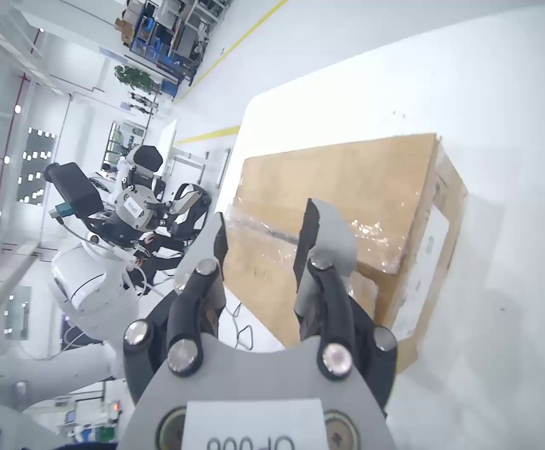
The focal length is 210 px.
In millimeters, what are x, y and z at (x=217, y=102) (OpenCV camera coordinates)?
(-684, -1676, 2979)

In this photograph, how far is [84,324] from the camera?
32.5 centimetres

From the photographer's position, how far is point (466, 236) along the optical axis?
0.24 m

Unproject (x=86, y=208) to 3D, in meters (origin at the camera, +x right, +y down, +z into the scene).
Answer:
(-0.212, -0.009, 0.237)

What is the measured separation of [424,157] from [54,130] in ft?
26.46

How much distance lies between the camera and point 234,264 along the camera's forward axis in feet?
1.17

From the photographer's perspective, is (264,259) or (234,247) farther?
(234,247)

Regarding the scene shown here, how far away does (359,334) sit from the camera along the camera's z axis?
6.9 cm

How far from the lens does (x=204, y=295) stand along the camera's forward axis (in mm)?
75

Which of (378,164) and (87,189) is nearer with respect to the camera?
(378,164)

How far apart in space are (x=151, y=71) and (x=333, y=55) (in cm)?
527.0

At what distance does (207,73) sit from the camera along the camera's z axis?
12.427 feet

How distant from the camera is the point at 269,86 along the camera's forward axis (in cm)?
189.9

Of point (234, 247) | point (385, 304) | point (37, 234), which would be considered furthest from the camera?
point (37, 234)

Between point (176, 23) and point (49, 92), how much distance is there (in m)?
4.16

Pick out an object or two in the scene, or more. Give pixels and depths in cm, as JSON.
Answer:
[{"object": "box", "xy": [340, 179], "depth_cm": 22.0}]

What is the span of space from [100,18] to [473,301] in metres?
6.79

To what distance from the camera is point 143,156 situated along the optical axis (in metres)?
0.34
